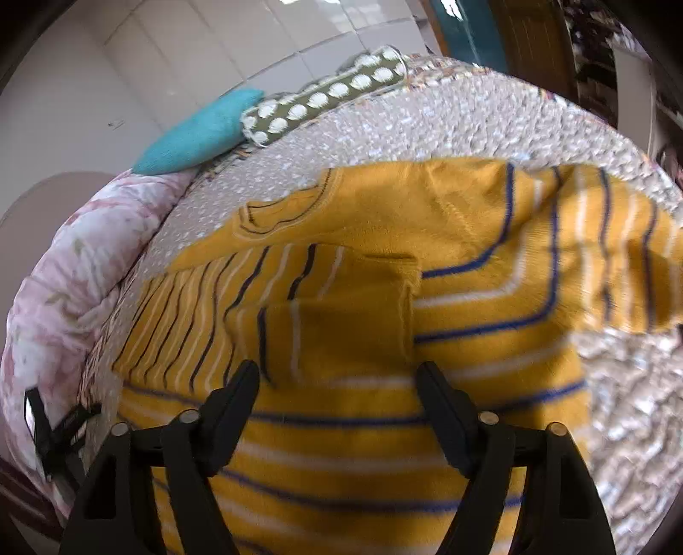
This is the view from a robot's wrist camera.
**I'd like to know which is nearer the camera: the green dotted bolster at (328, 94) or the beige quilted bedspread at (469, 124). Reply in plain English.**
Between the green dotted bolster at (328, 94) and the beige quilted bedspread at (469, 124), the one that comes first in depth is the beige quilted bedspread.

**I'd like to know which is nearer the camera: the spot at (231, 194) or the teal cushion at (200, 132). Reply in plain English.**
Between the spot at (231, 194) and the teal cushion at (200, 132), the one that comes first in depth is the spot at (231, 194).

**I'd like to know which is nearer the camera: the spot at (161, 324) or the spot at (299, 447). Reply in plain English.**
Between the spot at (161, 324) and the spot at (299, 447), the one that comes first in depth is the spot at (299, 447).

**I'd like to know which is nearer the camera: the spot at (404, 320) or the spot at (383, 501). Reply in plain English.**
Between the spot at (404, 320) and the spot at (383, 501), the one that comes first in depth is the spot at (383, 501).

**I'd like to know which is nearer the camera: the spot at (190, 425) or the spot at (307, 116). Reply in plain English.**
Between the spot at (190, 425) and the spot at (307, 116), the one that comes first in depth is the spot at (190, 425).

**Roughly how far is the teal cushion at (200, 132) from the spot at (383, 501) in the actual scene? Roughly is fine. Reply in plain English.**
In the real scene, the teal cushion at (200, 132) and the spot at (383, 501) are separated by 30 inches, point to point.

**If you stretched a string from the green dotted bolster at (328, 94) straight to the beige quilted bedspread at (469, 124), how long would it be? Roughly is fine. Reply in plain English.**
Measured in 3D, the distance from the green dotted bolster at (328, 94) to the beige quilted bedspread at (469, 124) is 14 inches.

